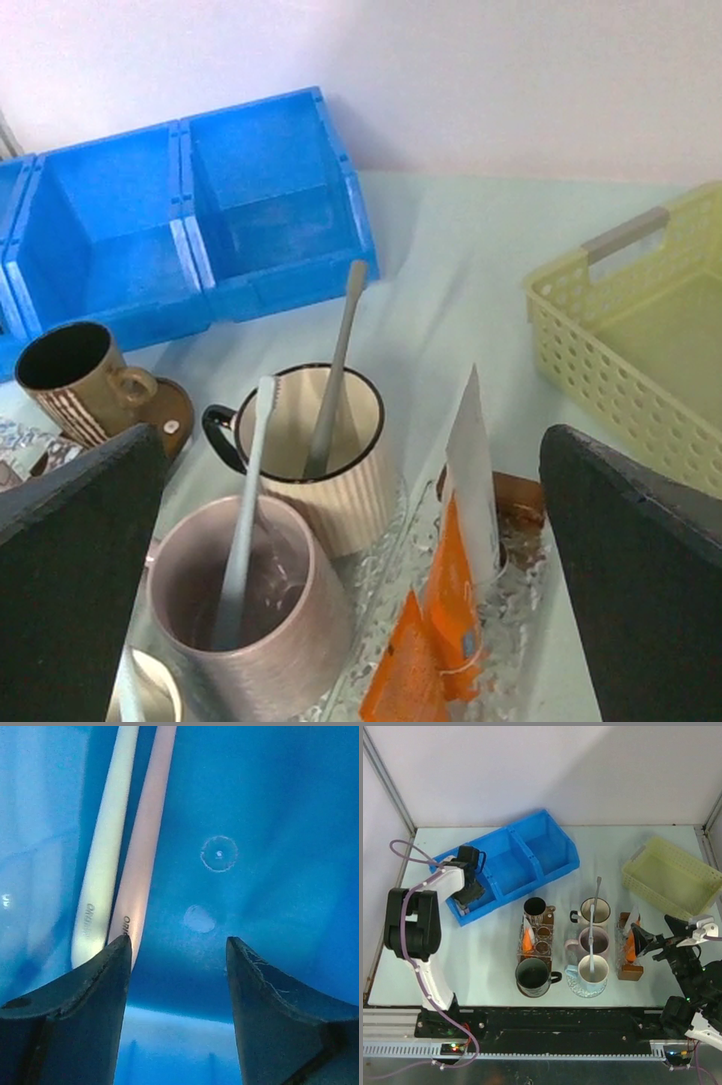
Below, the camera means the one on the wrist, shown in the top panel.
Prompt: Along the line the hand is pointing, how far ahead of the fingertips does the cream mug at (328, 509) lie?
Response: About 8.7 cm.

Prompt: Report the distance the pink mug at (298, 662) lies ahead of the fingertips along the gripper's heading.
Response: About 0.7 cm, forward only.

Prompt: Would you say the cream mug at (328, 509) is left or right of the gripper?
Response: For the cream mug at (328, 509), it's left.

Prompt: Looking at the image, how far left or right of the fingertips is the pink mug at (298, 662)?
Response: That's 2.6 cm to the left.

